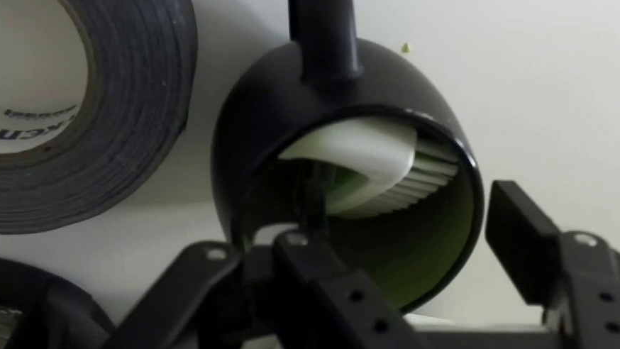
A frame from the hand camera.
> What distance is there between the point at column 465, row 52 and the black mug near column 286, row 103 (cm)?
13.8
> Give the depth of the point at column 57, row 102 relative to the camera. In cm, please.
25.1
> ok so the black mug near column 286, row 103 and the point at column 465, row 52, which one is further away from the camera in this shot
point at column 465, row 52
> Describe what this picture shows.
A black gripper reaches toward a dark mug with a green inside that lies on its side on a white surface and holds a white brush, with other dark items nearby.
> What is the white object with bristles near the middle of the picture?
It is a brush.
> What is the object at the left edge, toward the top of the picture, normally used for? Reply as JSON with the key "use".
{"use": "sticking, sealing or binding things together"}
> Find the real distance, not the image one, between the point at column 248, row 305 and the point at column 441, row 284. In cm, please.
10.2
